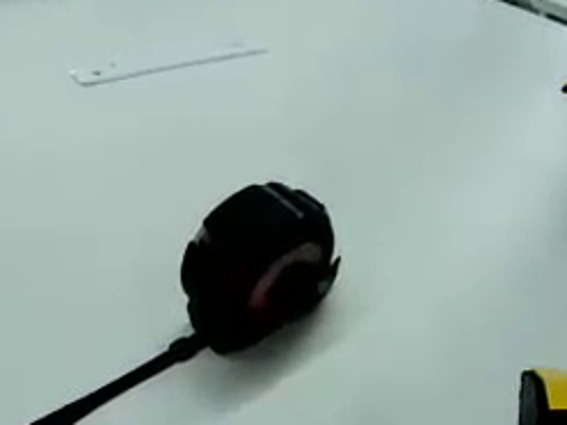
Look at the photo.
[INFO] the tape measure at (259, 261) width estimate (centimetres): 8.8
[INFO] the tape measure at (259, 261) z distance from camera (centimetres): 23.1
